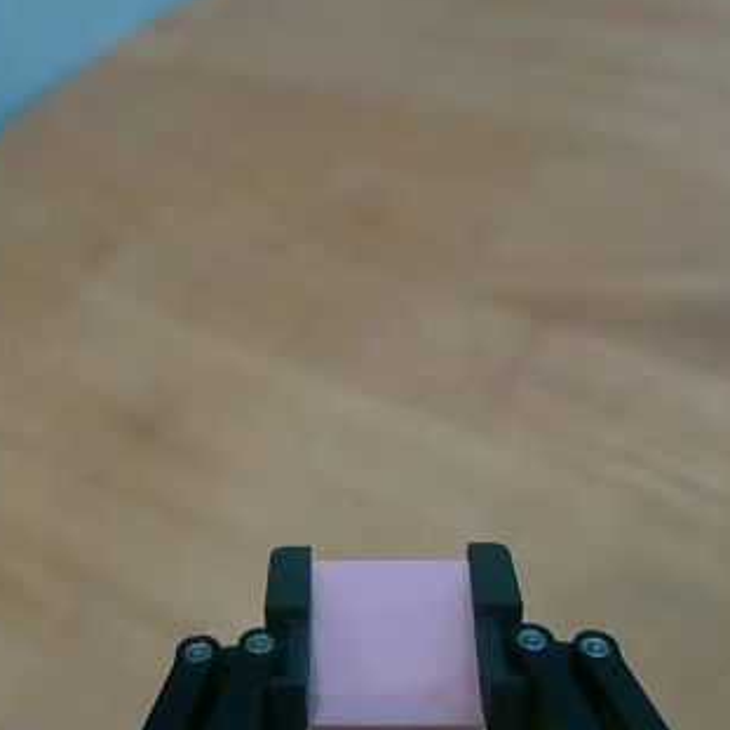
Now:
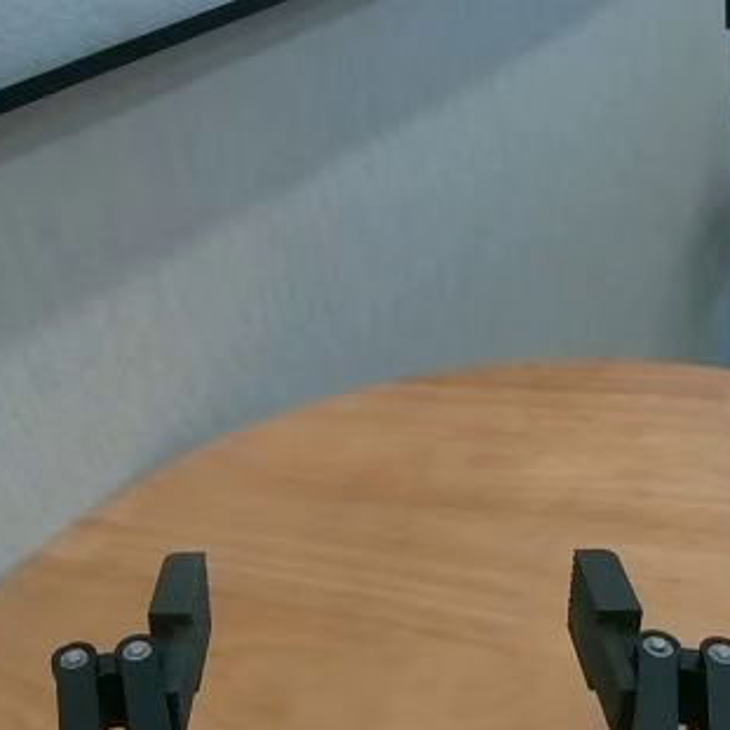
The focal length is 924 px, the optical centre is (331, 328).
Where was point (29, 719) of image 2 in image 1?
[91, 216]
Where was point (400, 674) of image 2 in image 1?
[527, 196]
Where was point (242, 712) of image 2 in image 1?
[333, 223]
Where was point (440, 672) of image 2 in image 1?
[577, 196]
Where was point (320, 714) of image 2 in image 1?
[425, 231]
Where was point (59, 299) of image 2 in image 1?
out of view
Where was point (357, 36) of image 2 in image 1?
out of view
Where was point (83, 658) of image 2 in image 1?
on the gripper
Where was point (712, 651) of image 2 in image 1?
on the gripper
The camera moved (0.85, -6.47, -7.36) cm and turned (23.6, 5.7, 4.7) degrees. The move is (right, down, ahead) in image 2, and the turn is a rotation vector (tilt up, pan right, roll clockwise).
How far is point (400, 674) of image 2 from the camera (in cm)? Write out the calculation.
In image 1: (527, 196)
Lens distortion: small
Corrected for the turn = (527, 196) rotated by (-23.6, -5.7, -4.7) degrees = (439, 570)
Disparity in y = 570 - 674 = -104 px
Pixels from centre = 570 - 328 = 242 px
Depth = (focal length · move down - pixels from centre · move ahead) / disparity = (924 · (-6.47) - 242 · (-7.36)) / (-104) = (-5978.28 - (-1781.12)) / (-104) = -4197.16 / (-104) = 40.4 cm
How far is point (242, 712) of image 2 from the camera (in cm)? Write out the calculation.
In image 1: (333, 223)
Lens distortion: small
Corrected for the turn = (333, 223) rotated by (-23.6, -5.7, -4.7) degrees = (245, 617)
Disparity in y = 617 - 712 = -95 px
Pixels from centre = 617 - 328 = 289 px
Depth = (focal length · move down - pixels from centre · move ahead) / disparity = (924 · (-6.47) - 289 · (-7.36)) / (-95) = (-5978.28 - (-2127.04)) / (-95) = -3851.24 / (-95) = 40.5 cm
